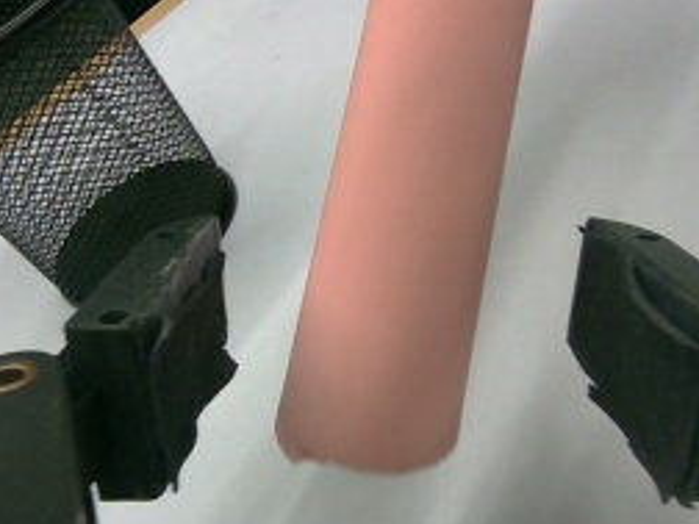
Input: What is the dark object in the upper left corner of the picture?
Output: It is a black mesh container lying on its side.
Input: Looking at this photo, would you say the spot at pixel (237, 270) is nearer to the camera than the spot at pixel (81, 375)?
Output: no
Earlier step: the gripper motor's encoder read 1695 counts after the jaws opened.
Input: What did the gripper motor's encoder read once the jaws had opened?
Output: 1695 counts
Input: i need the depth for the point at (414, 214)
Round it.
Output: about 9 cm
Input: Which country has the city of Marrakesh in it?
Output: Marrakesh is in Morocco.
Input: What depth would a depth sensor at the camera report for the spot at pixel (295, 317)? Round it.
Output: about 19 cm
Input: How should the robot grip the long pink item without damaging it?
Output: Gently, from both sides
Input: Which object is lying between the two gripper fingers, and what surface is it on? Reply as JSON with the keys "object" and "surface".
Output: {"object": "pink cylinder", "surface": "white surface"}
